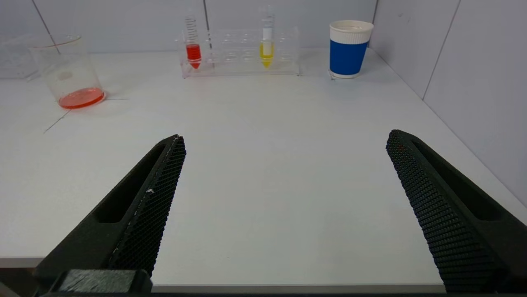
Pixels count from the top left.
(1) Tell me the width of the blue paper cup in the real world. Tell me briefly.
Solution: My estimate is 63 mm.
